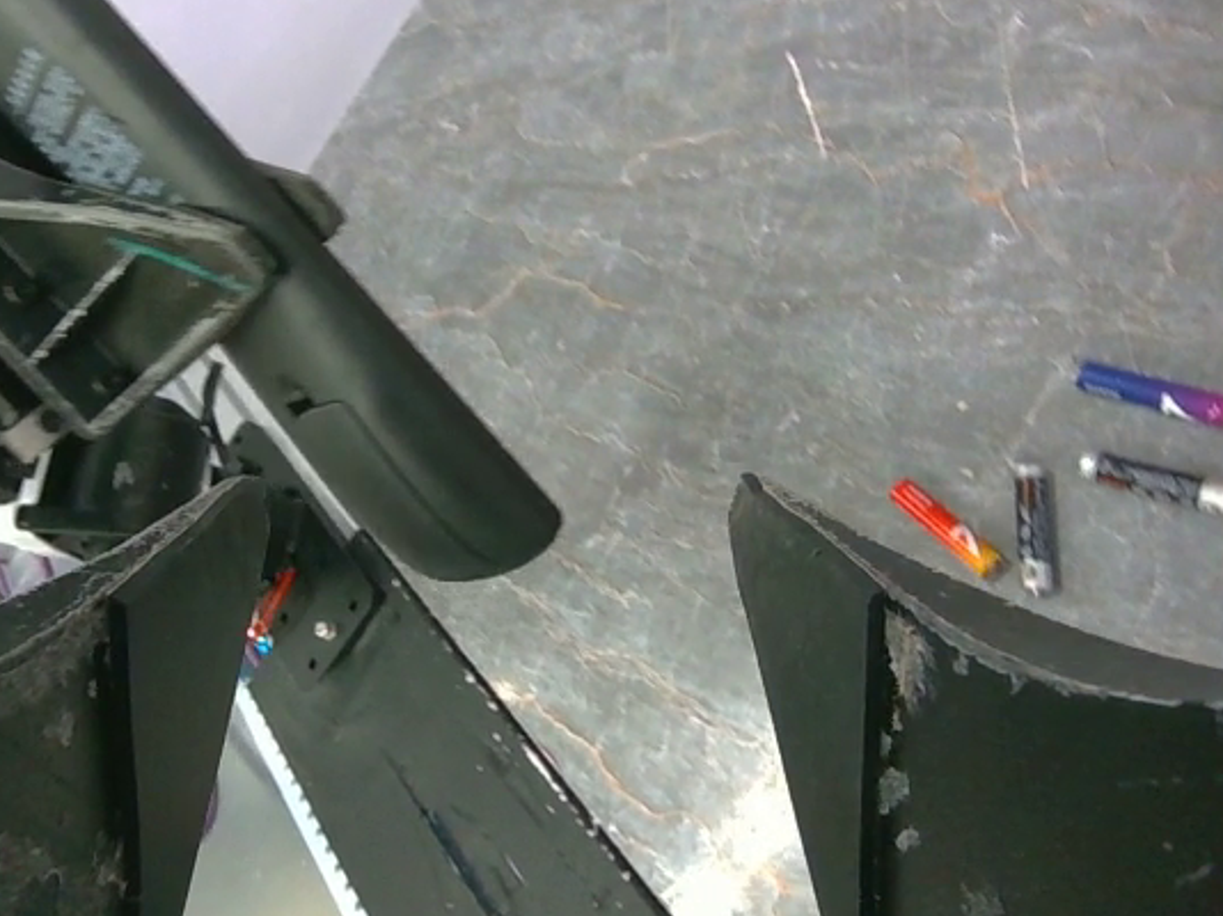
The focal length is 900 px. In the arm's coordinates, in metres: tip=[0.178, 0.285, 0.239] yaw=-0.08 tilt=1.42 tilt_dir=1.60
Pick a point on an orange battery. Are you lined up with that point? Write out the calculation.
Orange battery: pixel (910, 498)
Where the gripper would land if lowered straight down: (902, 688)
Offset right in the image: about 0.019 m
Offset up in the image: about 0.063 m
Image right, in the arm's axes = (cos(yaw), sin(yaw)) = (cos(-0.08), sin(-0.08)) = (0.997, -0.080)
Image up, in the arm's axes = (-sin(yaw), cos(yaw)) = (0.080, 0.997)
Move = offset right * image right + offset up * image up = 0.019 * (0.997, -0.080) + 0.063 * (0.080, 0.997) = (0.024, 0.061) m
Target = tip + move = (0.178, 0.285) + (0.024, 0.061) = (0.202, 0.346) m
Length of the move = sqrt(0.024^2 + 0.061^2) = 0.066 m
Lined up (within 0.02 m)? 0.066 >= 0.02, so no
